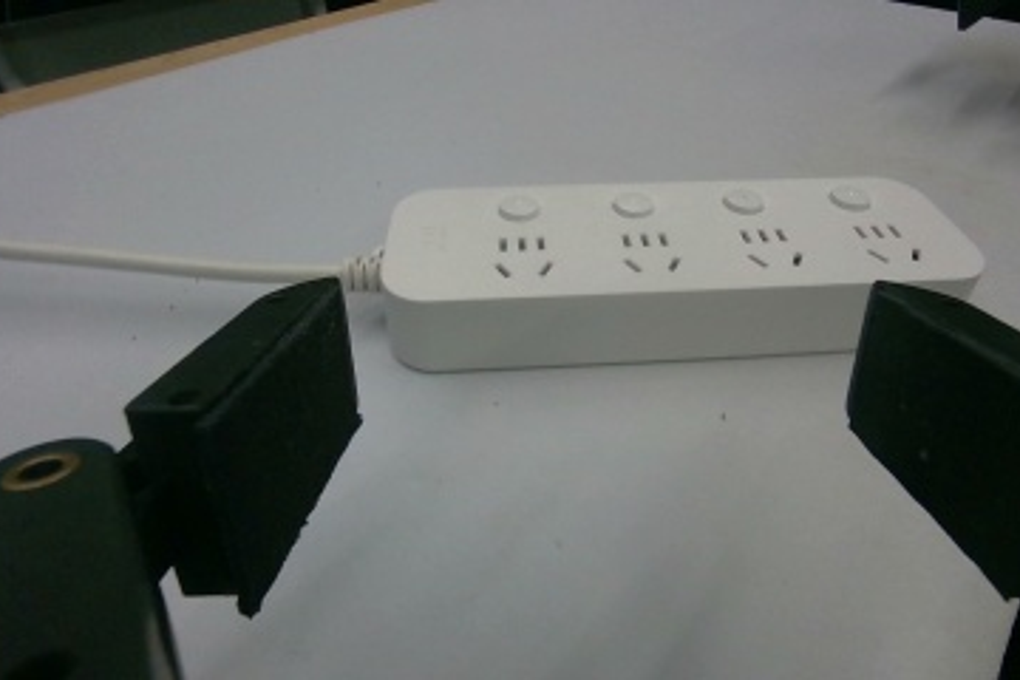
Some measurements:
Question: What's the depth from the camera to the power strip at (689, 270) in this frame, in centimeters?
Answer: 20.0 cm.

